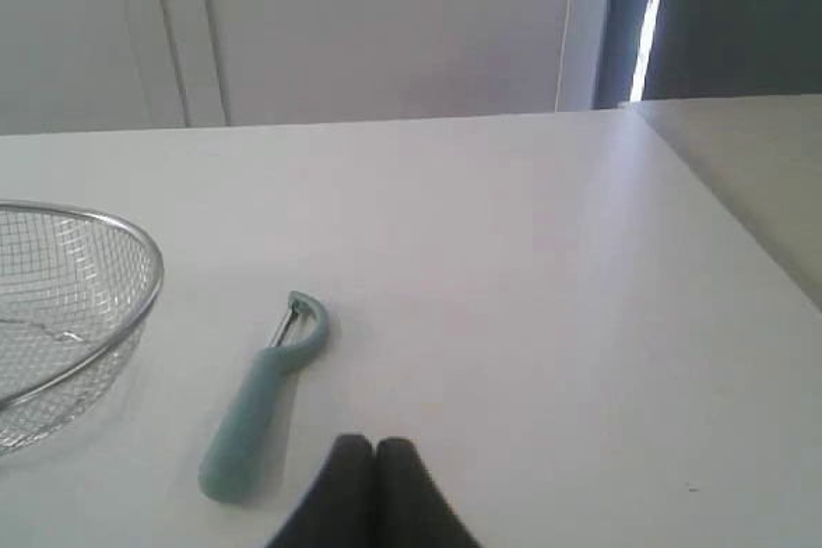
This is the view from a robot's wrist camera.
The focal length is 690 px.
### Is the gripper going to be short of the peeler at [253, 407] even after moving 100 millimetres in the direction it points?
Yes

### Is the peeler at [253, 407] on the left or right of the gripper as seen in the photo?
left

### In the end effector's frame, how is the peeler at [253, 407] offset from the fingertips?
61 millimetres left, 98 millimetres down, 213 millimetres forward

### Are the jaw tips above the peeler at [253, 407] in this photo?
No

